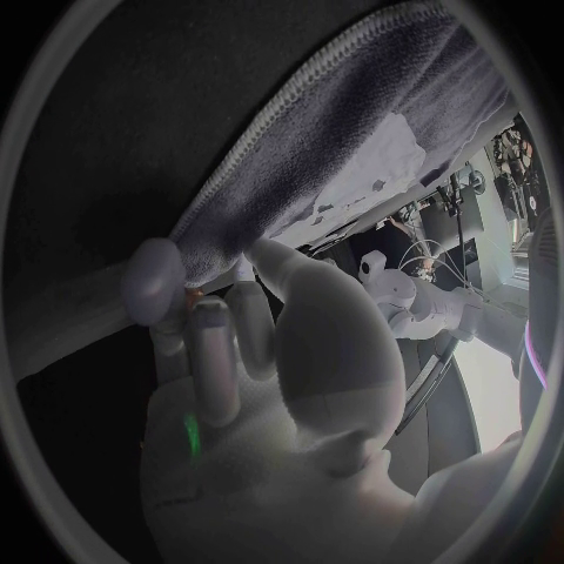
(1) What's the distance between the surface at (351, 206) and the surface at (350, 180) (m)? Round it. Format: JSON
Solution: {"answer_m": 0.09}
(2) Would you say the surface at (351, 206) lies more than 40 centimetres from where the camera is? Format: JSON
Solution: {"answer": false}
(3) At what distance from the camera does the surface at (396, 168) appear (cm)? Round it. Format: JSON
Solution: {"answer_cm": 13}
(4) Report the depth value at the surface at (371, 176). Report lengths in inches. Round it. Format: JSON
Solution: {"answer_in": 5}
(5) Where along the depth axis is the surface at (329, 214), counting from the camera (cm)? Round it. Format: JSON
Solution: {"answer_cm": 20}
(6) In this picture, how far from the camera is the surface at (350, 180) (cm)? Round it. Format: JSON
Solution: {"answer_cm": 12}
